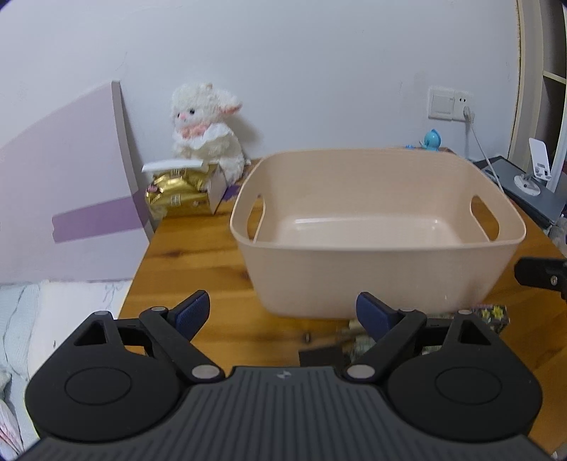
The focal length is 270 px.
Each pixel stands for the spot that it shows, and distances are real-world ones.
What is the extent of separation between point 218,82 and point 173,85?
0.369 ft

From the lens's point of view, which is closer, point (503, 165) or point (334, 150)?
point (334, 150)

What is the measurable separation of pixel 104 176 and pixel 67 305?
470 mm

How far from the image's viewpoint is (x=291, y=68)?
1.732 ft

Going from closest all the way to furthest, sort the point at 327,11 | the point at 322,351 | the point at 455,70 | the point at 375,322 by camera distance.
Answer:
the point at 375,322 → the point at 322,351 → the point at 327,11 → the point at 455,70

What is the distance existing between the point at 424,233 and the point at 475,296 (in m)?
0.157

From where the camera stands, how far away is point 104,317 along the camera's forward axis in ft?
0.264

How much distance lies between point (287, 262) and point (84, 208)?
666mm

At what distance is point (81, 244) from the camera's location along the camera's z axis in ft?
2.054

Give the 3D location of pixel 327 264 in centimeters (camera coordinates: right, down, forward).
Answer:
(3.4, 2.6, 20.5)

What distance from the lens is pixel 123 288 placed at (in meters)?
0.677

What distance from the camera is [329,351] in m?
0.217

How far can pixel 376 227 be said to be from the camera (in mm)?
387

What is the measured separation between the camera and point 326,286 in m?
0.226

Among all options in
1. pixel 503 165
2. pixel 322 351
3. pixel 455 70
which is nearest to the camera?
pixel 322 351

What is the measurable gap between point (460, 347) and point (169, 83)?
2.234 feet

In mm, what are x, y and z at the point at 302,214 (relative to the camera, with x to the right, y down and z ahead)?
(28, -25, 410)

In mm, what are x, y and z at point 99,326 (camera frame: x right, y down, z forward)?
(-70, 36, 77)

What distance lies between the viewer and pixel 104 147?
51.5cm

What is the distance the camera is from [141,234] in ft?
2.051

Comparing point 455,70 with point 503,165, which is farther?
point 503,165

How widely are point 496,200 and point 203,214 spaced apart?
0.464 meters

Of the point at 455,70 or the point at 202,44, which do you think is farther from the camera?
the point at 455,70
